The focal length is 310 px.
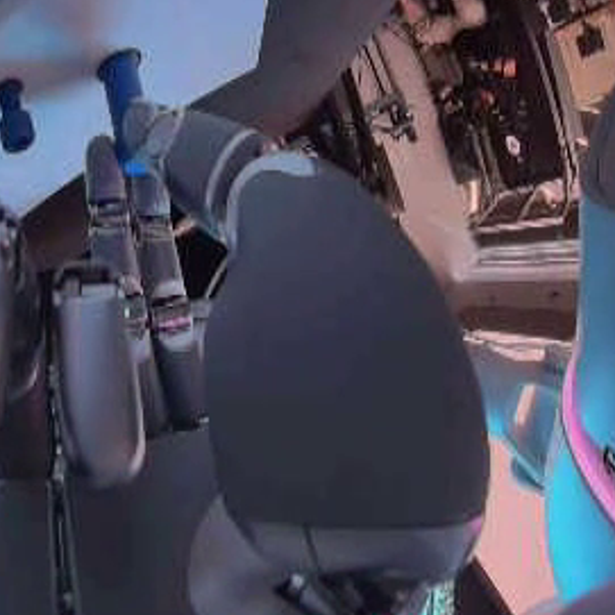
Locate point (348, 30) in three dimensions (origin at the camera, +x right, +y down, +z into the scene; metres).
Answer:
(0.051, -0.202, 0.240)

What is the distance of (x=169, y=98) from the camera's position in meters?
0.168

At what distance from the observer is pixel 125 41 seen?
0.091 metres

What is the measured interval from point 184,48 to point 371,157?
0.527 meters

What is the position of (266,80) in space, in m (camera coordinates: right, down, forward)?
(-0.031, -0.171, 0.253)

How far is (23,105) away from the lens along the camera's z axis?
0.074 meters

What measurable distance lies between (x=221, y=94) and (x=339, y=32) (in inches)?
4.70

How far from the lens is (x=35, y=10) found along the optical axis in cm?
4.6

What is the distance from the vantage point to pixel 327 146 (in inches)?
23.37

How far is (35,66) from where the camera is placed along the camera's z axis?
63 mm

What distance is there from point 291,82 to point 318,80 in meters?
0.064

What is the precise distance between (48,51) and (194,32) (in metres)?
0.080

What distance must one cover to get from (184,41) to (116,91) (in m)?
0.053

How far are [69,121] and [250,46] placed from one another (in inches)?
5.04

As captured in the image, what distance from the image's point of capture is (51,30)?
56mm

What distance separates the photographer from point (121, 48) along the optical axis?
9.2 cm

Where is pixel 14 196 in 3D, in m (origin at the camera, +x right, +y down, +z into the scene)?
(-0.191, -0.055, 0.131)

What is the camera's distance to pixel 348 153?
0.563m
